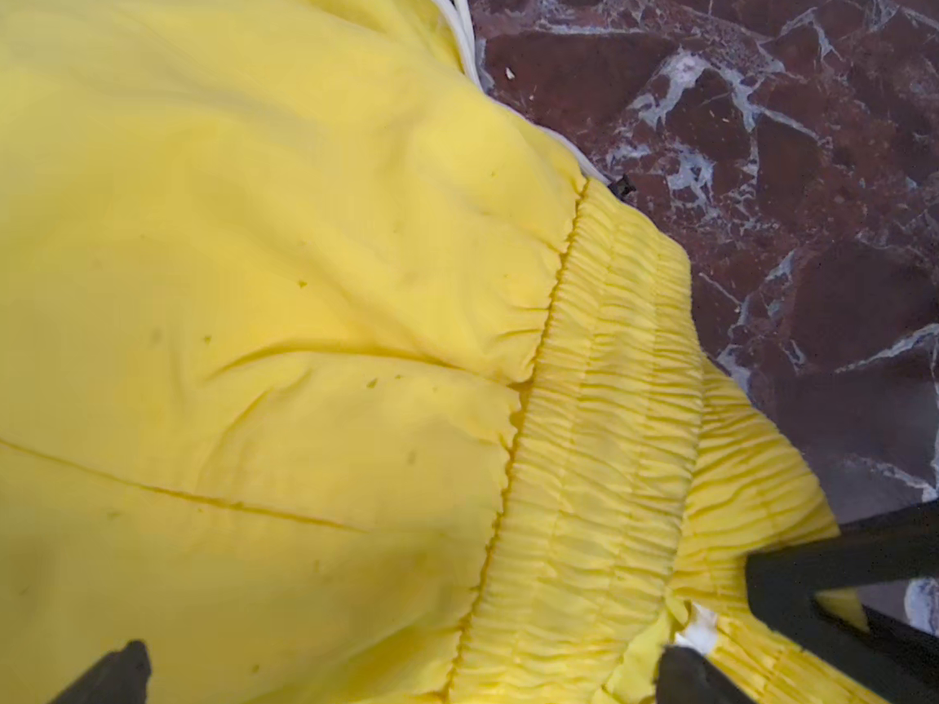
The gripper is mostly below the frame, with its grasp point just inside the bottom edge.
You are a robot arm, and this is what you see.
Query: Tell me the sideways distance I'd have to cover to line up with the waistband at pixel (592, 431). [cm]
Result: right: 5.4
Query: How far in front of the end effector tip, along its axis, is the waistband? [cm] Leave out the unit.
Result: 6.5
